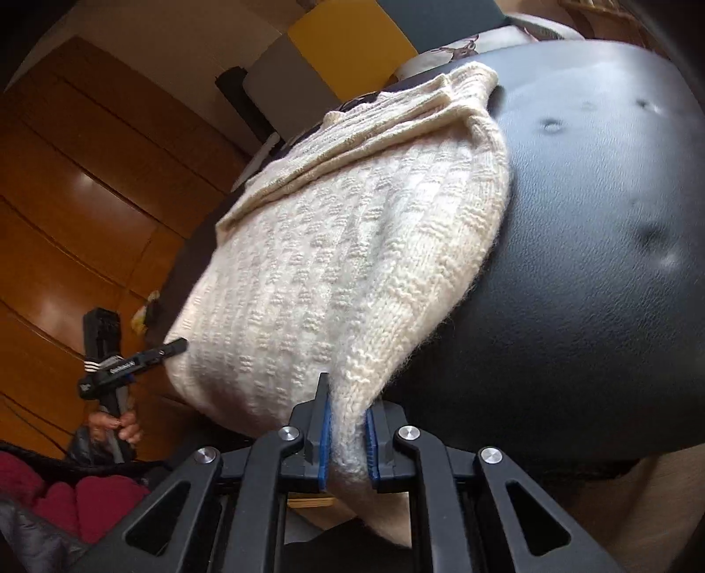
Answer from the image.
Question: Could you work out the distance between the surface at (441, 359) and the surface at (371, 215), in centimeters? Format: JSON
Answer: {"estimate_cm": 10.8}

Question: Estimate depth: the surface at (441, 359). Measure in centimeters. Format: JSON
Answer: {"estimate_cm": 12.2}

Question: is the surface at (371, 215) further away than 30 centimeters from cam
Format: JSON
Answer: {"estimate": false}

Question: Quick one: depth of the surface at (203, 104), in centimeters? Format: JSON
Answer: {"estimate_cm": 118.2}

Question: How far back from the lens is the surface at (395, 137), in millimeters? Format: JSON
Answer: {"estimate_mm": 205}

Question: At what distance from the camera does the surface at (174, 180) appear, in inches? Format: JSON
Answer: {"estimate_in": 47.1}

